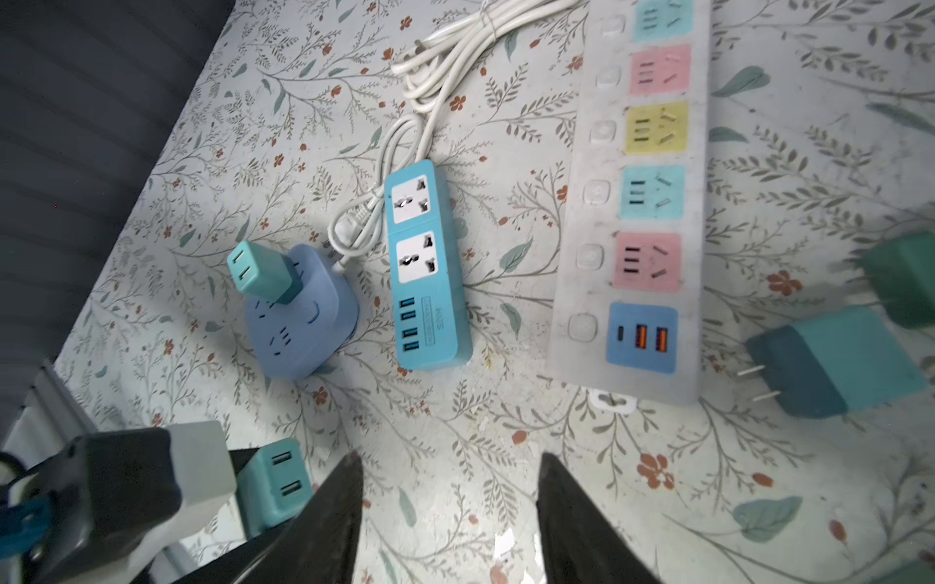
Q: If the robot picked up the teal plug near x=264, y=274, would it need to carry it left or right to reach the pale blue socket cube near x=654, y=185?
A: Right
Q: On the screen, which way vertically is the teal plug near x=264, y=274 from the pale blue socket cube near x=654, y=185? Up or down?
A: Down
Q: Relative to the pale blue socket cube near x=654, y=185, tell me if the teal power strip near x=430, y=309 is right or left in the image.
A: Left
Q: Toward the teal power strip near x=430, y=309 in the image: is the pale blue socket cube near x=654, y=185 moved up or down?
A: Down
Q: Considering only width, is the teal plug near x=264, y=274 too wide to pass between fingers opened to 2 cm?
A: Yes
